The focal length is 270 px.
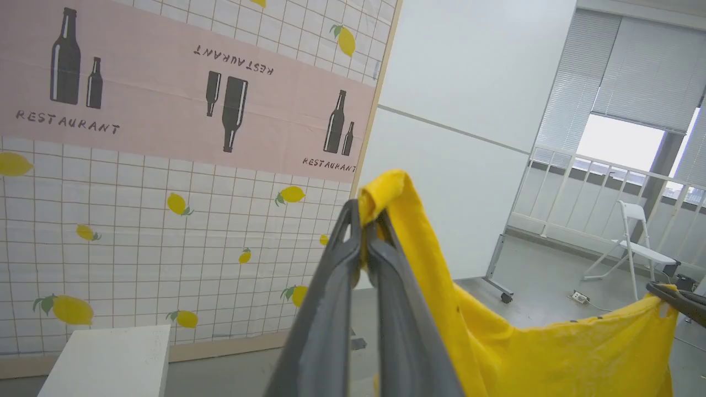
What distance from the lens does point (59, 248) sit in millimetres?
578

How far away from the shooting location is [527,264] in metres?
2.271

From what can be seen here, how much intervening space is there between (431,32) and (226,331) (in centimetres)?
127.0

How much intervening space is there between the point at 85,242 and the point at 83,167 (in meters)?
0.180

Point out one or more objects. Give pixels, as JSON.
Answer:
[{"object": "garment", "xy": [551, 359]}]

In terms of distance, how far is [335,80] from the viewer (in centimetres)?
74.3

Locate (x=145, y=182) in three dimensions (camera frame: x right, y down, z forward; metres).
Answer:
(-0.480, -0.014, 0.618)

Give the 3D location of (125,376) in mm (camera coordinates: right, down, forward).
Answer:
(-505, 423, 570)

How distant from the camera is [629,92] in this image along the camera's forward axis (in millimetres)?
2634

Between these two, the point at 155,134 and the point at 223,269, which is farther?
the point at 223,269

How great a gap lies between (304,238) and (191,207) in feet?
1.081

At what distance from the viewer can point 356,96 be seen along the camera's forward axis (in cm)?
78.5

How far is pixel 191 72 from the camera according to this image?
58.9cm

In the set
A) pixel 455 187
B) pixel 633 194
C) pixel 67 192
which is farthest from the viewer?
pixel 633 194

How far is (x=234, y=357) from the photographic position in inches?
33.83

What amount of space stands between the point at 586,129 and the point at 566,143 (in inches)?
9.35

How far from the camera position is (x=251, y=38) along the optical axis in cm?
62.0

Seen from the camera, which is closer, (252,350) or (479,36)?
(252,350)
